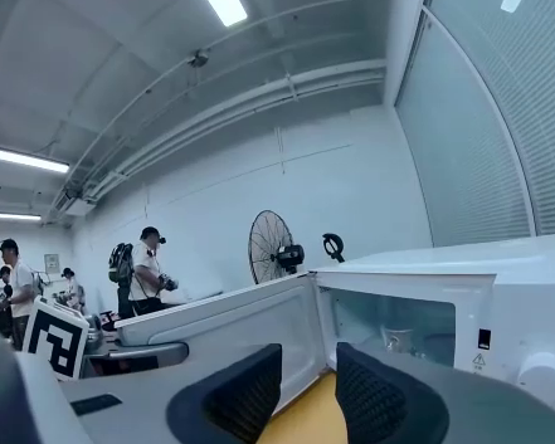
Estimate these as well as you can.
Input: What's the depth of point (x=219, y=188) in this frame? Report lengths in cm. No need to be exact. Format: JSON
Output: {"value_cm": 251}
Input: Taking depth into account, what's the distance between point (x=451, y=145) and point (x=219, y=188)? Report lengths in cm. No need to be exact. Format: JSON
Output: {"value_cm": 245}
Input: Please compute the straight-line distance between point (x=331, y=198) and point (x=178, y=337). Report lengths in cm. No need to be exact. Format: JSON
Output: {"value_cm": 193}
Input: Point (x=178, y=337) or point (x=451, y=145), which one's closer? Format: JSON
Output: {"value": "point (x=178, y=337)"}
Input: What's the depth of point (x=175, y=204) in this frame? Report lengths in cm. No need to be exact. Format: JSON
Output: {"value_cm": 277}
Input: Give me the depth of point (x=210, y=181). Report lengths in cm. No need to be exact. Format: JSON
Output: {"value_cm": 258}
